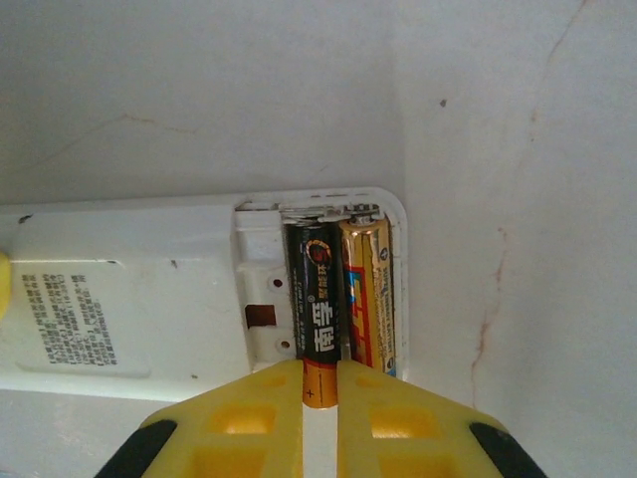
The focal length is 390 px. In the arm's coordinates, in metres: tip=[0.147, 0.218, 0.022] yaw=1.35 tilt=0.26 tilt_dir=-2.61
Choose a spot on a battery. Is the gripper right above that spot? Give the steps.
Battery: pixel (365, 238)
Going straight down, the gripper lands at: (322, 378)
Gap right in the image ≈ 0.009 m
Gap up in the image ≈ 0.036 m
Image right, in the arm's axes = (cos(yaw), sin(yaw)) = (cos(1.35), sin(1.35)) = (0.219, 0.976)
Image up, in the arm's axes = (-sin(yaw), cos(yaw)) = (-0.976, 0.219)
Move = gap right * image right + gap up * image up = 0.009 * (0.219, 0.976) + 0.036 * (-0.976, 0.219) = (-0.033, 0.017) m
New position = tip + move = (0.147, 0.218) + (-0.033, 0.017) = (0.114, 0.235) m
Distance to move = sqrt((-0.033)^2 + 0.017^2) = 0.037 m
Lined up (within 0.02 m)? 0.037 >= 0.02, so no
